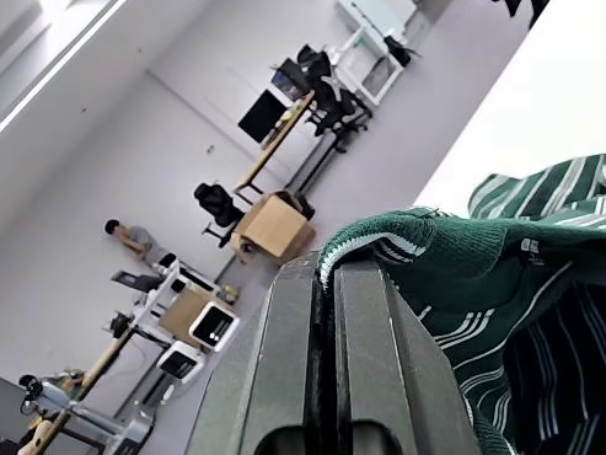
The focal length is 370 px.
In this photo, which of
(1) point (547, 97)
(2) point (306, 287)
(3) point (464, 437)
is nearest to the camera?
(3) point (464, 437)

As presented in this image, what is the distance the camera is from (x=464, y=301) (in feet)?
0.370

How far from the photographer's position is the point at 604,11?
50.9 centimetres

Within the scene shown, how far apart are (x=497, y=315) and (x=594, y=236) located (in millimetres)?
43

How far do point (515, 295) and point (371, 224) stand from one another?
0.071m

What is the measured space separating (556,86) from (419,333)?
55.8 centimetres

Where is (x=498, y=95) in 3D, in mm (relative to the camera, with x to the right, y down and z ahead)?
(314, -212, 603)

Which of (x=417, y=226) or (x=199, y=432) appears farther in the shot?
(x=417, y=226)

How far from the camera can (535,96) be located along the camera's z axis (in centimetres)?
51.6

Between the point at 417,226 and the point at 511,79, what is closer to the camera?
the point at 417,226

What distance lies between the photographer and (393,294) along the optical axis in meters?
0.073

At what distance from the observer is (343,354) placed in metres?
0.062

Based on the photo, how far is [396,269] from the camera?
0.097 meters

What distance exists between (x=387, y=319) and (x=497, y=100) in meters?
0.645

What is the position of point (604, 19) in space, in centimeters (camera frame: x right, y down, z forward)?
(40.2, -27.8, 49.5)

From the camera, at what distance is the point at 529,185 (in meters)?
0.305

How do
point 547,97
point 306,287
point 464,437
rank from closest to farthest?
1. point 464,437
2. point 306,287
3. point 547,97

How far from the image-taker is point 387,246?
0.090 m

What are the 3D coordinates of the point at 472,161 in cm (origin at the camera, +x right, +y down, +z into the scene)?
(24.6, -9.5, 54.0)

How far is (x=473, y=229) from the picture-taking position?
0.323 ft

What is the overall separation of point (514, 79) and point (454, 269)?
0.623 meters

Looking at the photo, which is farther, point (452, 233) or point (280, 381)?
point (452, 233)
